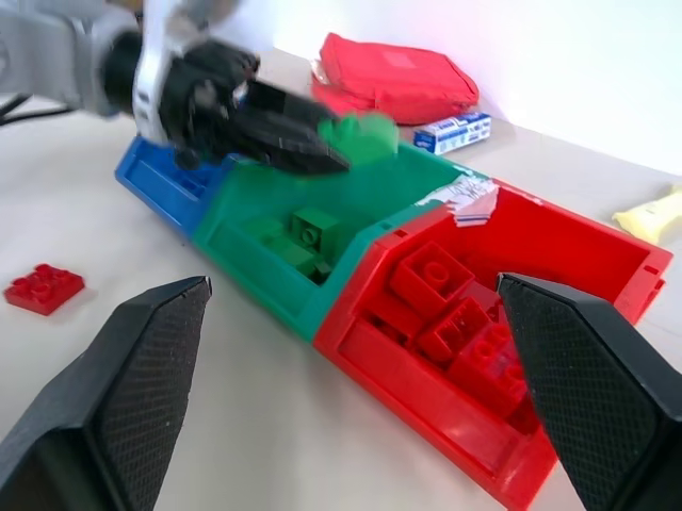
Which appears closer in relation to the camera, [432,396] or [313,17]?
[432,396]

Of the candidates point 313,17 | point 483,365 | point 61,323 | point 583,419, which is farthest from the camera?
point 313,17

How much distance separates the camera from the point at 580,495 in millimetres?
71

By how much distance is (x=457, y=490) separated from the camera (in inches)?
7.84

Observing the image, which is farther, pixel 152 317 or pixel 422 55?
pixel 422 55

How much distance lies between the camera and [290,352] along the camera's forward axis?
0.259 m

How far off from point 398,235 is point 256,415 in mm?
123

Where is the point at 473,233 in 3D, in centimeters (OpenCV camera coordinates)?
(9.6, -1.5, 29.6)

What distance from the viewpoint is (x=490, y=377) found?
0.192 m

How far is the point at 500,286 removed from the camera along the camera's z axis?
4.08 inches

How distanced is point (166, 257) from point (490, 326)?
9.45 inches

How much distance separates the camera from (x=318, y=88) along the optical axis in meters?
0.619

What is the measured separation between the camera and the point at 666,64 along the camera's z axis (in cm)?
53.7

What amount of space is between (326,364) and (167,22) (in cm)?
20.3

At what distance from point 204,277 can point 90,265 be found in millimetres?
265

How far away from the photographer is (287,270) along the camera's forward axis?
0.808ft

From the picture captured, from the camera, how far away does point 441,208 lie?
0.263m

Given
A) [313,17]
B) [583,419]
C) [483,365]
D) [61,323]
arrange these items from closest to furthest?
1. [583,419]
2. [483,365]
3. [61,323]
4. [313,17]

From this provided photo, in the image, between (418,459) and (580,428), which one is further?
(418,459)

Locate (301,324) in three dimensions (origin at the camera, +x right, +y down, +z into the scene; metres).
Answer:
(-0.020, 0.039, 0.236)

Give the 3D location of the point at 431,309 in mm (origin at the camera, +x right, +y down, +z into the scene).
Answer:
(49, 28, 218)

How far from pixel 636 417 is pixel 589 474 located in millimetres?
16
